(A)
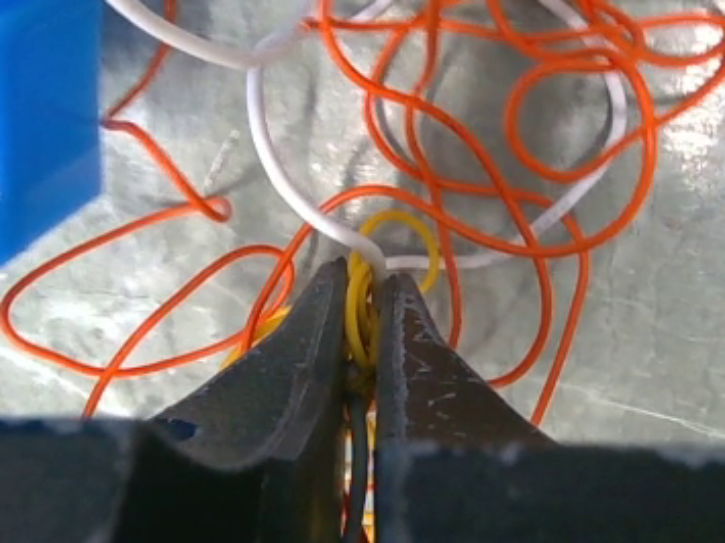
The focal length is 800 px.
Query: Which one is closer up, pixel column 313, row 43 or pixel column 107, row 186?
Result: Looking at pixel column 313, row 43 and pixel column 107, row 186, what sits nearer the lens is pixel column 313, row 43.
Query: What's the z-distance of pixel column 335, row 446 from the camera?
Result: The camera is separated from pixel column 335, row 446 by 11.1 centimeters.
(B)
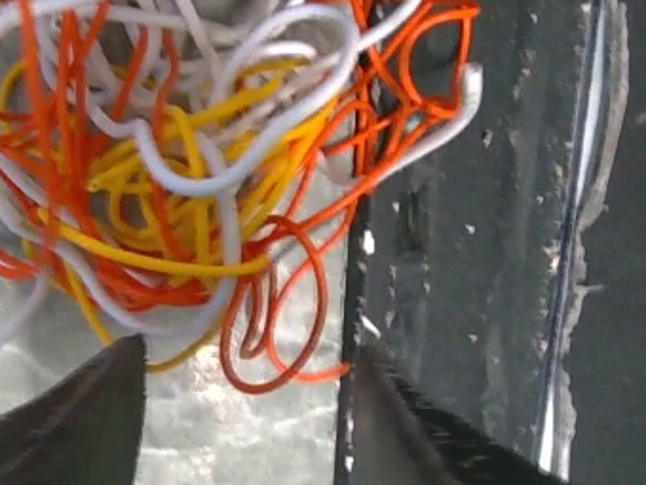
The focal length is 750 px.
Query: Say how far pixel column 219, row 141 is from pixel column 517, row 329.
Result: The actual distance between pixel column 219, row 141 and pixel column 517, row 329 is close to 10.6 centimeters.
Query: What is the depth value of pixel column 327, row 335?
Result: Seen from the camera, pixel column 327, row 335 lies at a depth of 19.8 centimeters.
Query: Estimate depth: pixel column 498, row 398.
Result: The camera is separated from pixel column 498, row 398 by 21.9 centimeters.
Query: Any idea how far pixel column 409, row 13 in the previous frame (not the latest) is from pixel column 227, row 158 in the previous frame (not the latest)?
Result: A straight line from pixel column 409, row 13 in the previous frame (not the latest) to pixel column 227, row 158 in the previous frame (not the latest) would be 5.3 centimeters long.
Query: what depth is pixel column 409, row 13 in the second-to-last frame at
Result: The distance between the camera and pixel column 409, row 13 in the second-to-last frame comes out to 15.4 centimeters.
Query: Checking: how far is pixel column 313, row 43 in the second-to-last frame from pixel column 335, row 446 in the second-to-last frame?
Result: Measured in 3D, the distance from pixel column 313, row 43 in the second-to-last frame to pixel column 335, row 446 in the second-to-last frame is 8.7 centimeters.
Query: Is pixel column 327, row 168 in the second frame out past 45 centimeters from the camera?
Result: No.
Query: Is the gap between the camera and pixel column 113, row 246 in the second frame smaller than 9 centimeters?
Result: No.
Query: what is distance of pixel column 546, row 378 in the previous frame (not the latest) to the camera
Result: The distance between the lens and pixel column 546, row 378 in the previous frame (not the latest) is 18.7 centimeters.
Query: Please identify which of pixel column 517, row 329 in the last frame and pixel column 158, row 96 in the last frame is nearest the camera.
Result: Of pixel column 517, row 329 in the last frame and pixel column 158, row 96 in the last frame, nearest the camera position is pixel column 158, row 96 in the last frame.
